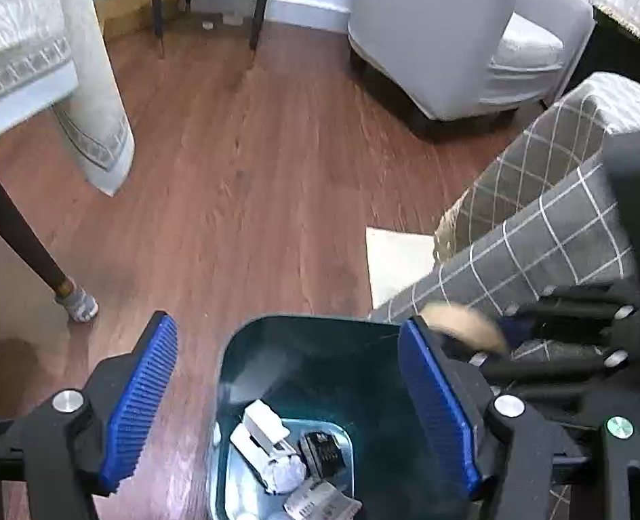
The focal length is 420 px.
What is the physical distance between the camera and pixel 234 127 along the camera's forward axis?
0.993m

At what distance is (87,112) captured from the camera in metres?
0.328

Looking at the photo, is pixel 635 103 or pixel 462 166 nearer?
pixel 635 103

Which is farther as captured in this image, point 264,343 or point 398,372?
point 398,372

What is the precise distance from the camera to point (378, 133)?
1.099 meters

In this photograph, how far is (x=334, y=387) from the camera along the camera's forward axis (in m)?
0.515

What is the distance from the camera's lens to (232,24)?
1.399 meters

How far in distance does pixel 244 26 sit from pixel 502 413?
1657 millimetres

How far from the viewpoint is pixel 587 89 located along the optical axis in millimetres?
305

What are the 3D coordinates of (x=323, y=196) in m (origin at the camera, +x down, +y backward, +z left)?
(-0.137, -0.903, -0.009)

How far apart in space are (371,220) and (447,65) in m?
0.445

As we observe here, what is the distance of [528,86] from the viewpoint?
109.4 centimetres

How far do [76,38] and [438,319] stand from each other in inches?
13.48

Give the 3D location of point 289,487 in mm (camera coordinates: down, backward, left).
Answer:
(306, -499, 35)

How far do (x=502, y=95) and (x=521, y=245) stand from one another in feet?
3.074

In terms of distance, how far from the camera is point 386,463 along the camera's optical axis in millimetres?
493

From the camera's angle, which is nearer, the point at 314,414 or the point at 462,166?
the point at 314,414
